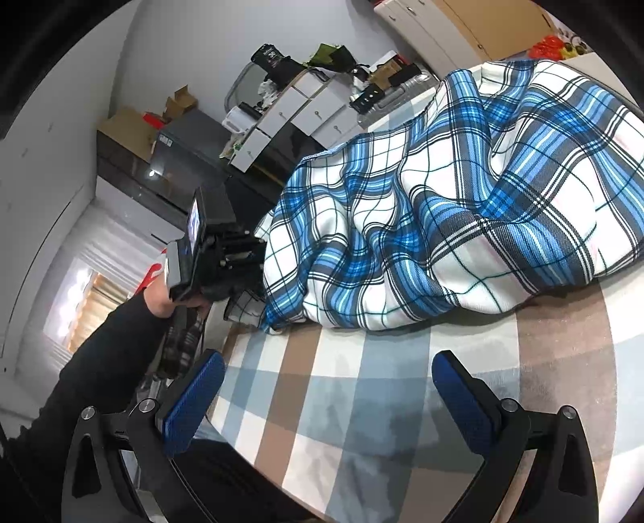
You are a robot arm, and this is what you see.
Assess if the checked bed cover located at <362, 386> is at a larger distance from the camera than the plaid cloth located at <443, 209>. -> Yes
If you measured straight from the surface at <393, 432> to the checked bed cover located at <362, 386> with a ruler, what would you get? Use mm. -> Around 53 mm.
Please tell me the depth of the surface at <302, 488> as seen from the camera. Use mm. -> Roughly 178 mm.
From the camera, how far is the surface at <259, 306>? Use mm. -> Somewhere near 328 mm.
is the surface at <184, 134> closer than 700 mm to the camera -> No
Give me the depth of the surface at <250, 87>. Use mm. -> That's 1403 mm.
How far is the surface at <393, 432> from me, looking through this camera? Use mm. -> It's roughly 157 mm from the lens.
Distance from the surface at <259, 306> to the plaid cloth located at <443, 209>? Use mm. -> About 271 mm, straight-line.
